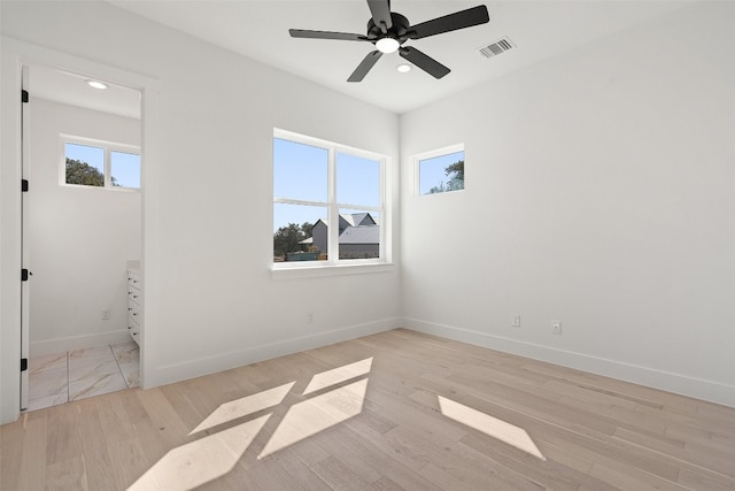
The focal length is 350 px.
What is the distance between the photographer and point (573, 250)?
3213 millimetres

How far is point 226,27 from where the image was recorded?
2.85 m

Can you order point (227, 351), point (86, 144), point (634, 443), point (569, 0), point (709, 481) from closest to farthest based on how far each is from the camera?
point (709, 481) < point (634, 443) < point (569, 0) < point (227, 351) < point (86, 144)

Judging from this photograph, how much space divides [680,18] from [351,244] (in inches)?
141

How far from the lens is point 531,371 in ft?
10.2

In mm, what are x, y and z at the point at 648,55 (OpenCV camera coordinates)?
(2262, -1527, 2805)

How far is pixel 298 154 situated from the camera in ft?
12.8

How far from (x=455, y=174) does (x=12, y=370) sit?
4241 mm

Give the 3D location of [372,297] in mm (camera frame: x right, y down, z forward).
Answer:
(66, 662, 4457)

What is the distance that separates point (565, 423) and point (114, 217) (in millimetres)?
4875

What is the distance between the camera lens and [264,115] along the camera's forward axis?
3.45 meters

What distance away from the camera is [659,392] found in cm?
267

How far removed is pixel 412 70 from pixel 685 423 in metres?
3.54

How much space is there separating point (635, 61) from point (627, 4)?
0.48 meters

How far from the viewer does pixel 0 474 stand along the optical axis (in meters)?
1.69

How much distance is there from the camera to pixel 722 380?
8.17 feet

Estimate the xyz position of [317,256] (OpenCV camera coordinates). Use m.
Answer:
(-0.59, 0.14, 4.11)

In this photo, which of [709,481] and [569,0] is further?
[569,0]

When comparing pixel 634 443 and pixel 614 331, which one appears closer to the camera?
pixel 634 443

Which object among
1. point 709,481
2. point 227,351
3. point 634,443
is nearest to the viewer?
point 709,481

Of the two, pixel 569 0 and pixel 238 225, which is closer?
pixel 569 0

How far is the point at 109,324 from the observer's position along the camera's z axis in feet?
13.3

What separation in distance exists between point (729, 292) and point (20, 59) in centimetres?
510
